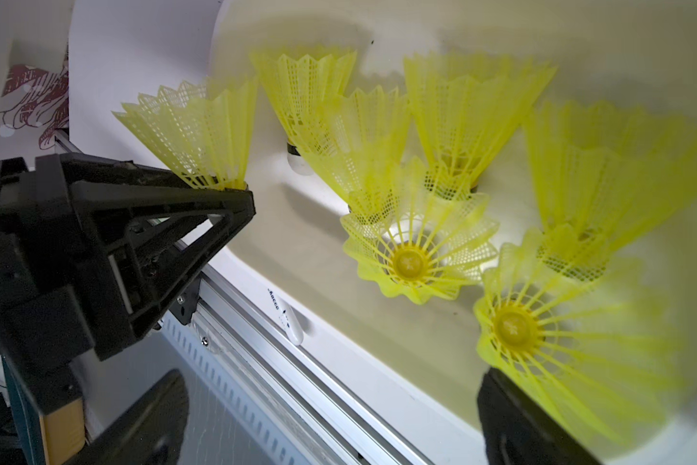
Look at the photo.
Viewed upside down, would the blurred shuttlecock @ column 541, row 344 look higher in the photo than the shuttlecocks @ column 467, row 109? Yes
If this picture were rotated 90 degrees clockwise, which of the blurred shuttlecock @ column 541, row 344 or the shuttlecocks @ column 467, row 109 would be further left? The blurred shuttlecock
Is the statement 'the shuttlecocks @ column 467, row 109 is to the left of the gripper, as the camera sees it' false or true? False
